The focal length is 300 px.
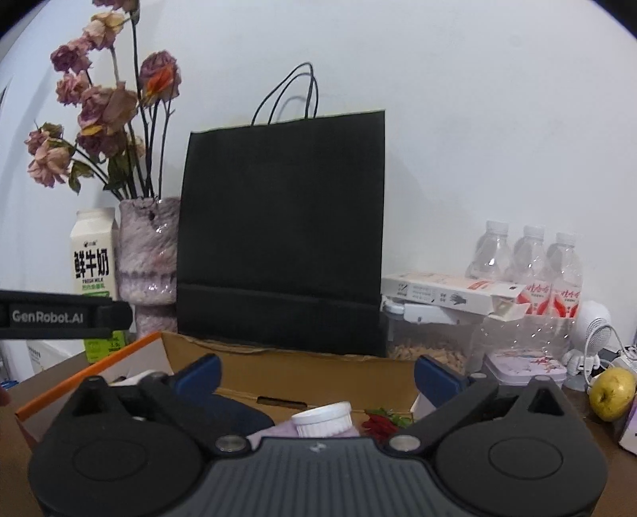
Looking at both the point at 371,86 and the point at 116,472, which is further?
the point at 371,86

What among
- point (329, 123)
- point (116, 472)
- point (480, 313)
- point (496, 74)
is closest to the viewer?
point (116, 472)

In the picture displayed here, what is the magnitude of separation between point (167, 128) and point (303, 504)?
586 mm

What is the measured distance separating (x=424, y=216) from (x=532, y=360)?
0.243 m

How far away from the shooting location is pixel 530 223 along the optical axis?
0.348 m

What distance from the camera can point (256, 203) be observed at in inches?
12.48

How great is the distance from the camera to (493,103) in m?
0.324

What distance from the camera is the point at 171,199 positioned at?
1.141 ft

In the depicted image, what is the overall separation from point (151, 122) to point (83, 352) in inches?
15.26

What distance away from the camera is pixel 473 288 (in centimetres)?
26.9

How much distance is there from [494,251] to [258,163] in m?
0.323

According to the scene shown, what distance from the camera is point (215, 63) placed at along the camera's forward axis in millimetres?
397

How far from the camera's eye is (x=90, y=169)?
317 millimetres

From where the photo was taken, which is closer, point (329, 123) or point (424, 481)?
point (424, 481)

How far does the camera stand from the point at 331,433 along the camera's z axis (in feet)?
0.568

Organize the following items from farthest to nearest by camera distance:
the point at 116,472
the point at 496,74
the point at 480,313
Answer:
the point at 496,74
the point at 480,313
the point at 116,472

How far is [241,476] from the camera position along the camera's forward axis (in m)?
0.045

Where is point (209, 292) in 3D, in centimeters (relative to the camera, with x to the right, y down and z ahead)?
(-13.4, 0.7, 34.4)

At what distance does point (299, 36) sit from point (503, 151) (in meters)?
0.372

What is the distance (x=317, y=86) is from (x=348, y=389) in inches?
16.54

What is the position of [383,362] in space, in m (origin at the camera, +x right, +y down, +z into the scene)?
(0.067, 0.078, 0.295)

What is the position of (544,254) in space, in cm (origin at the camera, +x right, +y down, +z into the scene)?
(33.2, -4.8, 34.5)

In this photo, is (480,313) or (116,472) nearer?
(116,472)
